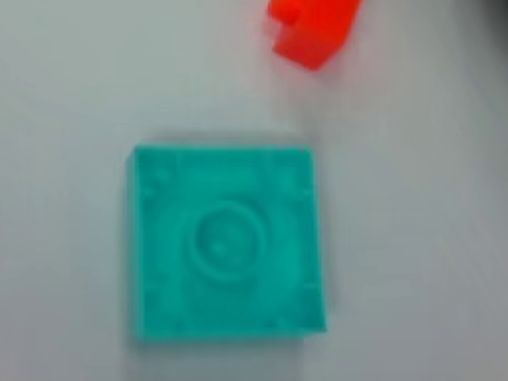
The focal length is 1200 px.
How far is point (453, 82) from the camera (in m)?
0.232
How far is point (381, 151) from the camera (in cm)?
22.4
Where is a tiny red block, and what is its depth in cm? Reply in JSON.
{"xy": [320, 8], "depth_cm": 21.6}
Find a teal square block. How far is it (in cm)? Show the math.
Pixel: (225, 241)
Edges: (227, 145), (227, 342)
Apparent size = 342 - 145 = 197 px
True size ≈ 3.3 cm
Distance from the camera = focal length × true size / apparent size = 1200 × 3.3 / 197 = 20.1 cm
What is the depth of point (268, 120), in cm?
22.1
